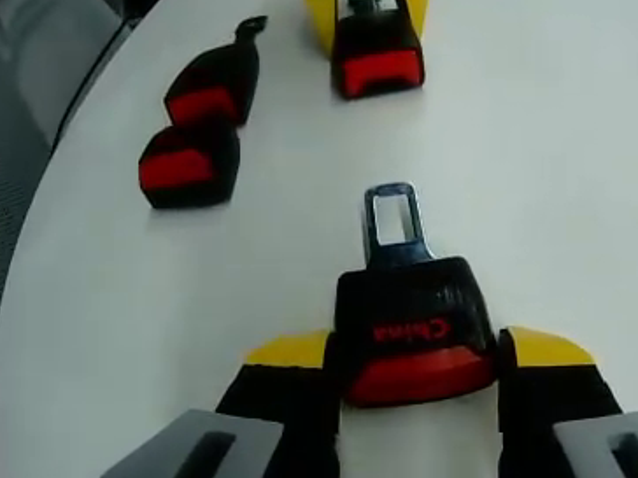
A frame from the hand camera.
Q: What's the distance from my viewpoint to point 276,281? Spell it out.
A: one hundred fifty-eight millimetres
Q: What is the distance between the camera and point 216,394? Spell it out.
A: one hundred thirty-seven millimetres
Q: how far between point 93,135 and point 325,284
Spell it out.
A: two hundred forty-seven millimetres
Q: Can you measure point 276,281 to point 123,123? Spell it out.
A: two hundred four millimetres
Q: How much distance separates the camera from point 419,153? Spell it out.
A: one hundred seventy-six millimetres
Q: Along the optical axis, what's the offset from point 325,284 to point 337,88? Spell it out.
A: sixty-six millimetres
